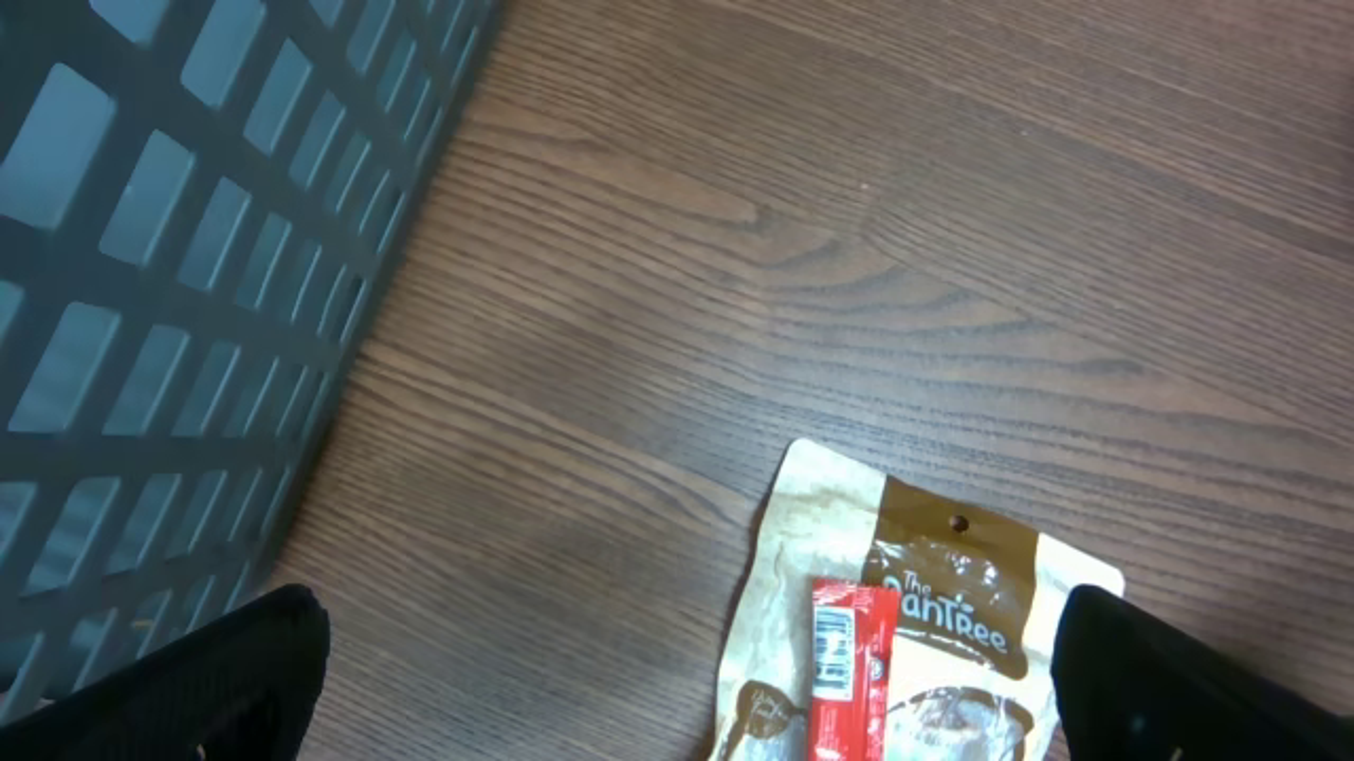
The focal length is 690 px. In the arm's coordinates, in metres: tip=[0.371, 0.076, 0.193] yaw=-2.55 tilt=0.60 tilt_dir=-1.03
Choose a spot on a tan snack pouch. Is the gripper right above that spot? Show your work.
Tan snack pouch: pixel (984, 573)
Spot straight below the gripper: (656, 530)
Offset right in the image ≈ 0.133 m
Offset up in the image ≈ -0.015 m
Image right, in the arm's axes = (cos(yaw), sin(yaw)) = (cos(-2.55), sin(-2.55)) = (-0.830, -0.558)
Image up, in the arm's axes = (-sin(yaw), cos(yaw)) = (0.558, -0.830)
Move = offset right × image right + offset up × image up = 0.133 × (-0.830, -0.558) + (-0.015) × (0.558, -0.830) = (-0.119, -0.062) m
Goal = tip + move = (0.371, 0.076) + (-0.119, -0.062) = (0.252, 0.014) m
Length of the move = √((-0.119)² + (-0.062)²) = 0.134 m
Lined up (within 0.02 m)? 0.134 ≥ 0.02, so no
